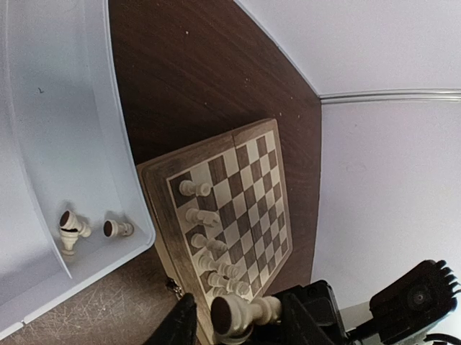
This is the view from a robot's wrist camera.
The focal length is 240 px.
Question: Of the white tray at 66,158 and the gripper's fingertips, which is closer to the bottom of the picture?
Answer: The gripper's fingertips are nearer the bottom of the picture than the white tray at 66,158.

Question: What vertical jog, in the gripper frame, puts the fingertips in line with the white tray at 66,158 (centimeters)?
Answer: Move 3.4 cm up.

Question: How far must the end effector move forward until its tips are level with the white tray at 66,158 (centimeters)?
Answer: 9.4 cm ahead.

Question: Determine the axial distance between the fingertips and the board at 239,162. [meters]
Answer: About 0.250 m, forward only.

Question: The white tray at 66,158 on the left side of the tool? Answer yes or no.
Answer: yes

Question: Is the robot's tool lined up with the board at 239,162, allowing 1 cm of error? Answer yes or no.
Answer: no

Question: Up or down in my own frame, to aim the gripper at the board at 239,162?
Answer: Go down.

